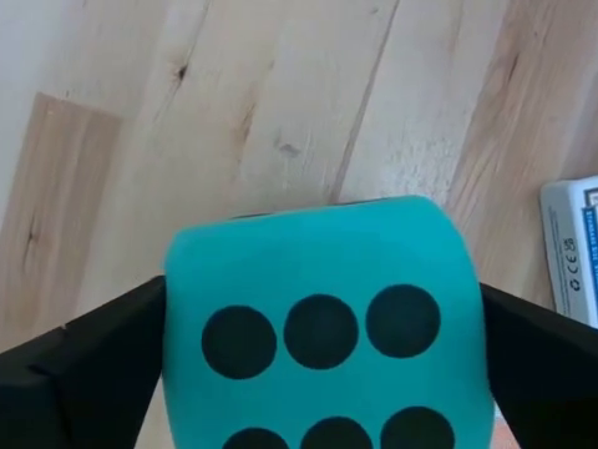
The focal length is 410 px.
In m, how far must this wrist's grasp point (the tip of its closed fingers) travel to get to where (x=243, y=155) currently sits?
0.074

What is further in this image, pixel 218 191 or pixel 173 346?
pixel 218 191

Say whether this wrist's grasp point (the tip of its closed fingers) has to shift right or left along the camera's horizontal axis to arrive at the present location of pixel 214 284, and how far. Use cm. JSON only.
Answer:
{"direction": "left", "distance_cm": 2.5}

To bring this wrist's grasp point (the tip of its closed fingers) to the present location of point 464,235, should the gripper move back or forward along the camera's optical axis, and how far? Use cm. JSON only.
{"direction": "forward", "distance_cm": 5.8}

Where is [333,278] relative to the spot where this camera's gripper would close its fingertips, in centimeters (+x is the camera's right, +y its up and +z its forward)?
(0.2, 0.7, -1.9)

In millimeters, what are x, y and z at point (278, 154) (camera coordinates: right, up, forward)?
(-8, 28, 161)

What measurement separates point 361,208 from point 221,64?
9.7cm

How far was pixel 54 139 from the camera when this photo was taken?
0.155 m

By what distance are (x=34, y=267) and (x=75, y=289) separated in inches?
0.74

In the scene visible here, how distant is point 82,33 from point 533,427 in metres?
0.188

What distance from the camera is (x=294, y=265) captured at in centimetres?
9.0

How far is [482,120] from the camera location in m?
0.164

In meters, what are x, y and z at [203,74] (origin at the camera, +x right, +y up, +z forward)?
(-0.037, 0.059, 0.157)

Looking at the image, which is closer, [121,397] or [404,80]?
[121,397]

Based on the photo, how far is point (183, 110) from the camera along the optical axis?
15.7 cm

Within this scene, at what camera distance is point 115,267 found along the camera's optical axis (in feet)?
0.527

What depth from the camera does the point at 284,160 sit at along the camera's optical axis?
161 millimetres

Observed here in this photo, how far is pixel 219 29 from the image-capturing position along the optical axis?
156mm

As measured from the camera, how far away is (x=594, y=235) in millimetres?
150

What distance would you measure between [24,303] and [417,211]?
0.520ft

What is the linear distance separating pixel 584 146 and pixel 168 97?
0.551 feet

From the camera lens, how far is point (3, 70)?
15.2 centimetres

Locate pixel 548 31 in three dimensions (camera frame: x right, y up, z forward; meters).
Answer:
(0.098, 0.076, 0.163)

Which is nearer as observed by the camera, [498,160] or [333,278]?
[333,278]
